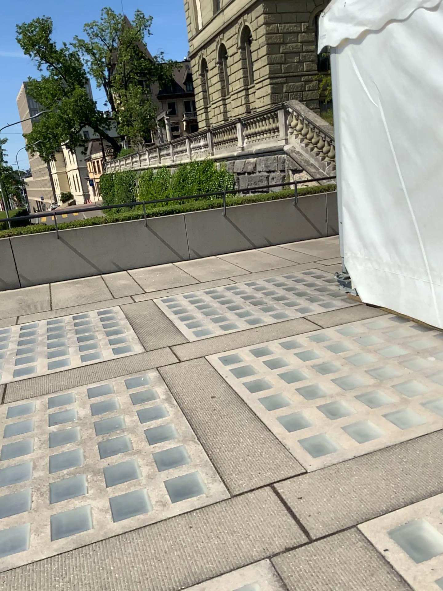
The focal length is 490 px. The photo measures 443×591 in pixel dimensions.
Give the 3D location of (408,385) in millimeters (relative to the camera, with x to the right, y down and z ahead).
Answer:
(1207, 619, 3139)

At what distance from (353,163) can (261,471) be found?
10.9 ft

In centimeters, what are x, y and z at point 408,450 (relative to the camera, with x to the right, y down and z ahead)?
(94, 80, 244)

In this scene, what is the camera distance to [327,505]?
2107mm

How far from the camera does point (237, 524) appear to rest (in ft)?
6.75

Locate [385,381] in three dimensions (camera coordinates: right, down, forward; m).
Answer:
(1.09, 0.61, 3.22)

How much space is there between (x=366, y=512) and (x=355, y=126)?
3.62 m

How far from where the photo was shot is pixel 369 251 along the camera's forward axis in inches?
182

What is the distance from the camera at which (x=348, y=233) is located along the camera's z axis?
4895 mm

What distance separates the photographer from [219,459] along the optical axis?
2.49m

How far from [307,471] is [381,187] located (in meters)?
2.78

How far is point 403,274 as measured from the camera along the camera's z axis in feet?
13.8

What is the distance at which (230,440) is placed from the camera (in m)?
2.66

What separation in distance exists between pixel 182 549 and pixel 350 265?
11.6 ft

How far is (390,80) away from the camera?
3855 mm

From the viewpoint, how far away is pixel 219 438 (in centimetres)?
268
